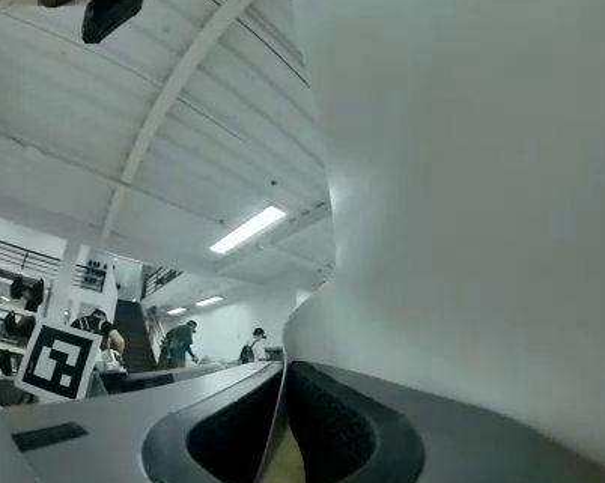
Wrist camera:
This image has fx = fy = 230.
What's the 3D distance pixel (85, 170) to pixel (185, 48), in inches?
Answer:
65.6 inches
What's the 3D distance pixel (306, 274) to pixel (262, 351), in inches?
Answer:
70.6 inches
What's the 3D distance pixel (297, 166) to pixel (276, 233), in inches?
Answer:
48.4 inches
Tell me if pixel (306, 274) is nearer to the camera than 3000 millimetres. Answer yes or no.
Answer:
no
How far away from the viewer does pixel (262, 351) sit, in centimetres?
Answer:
388.4 centimetres
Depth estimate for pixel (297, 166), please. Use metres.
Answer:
2.264 metres
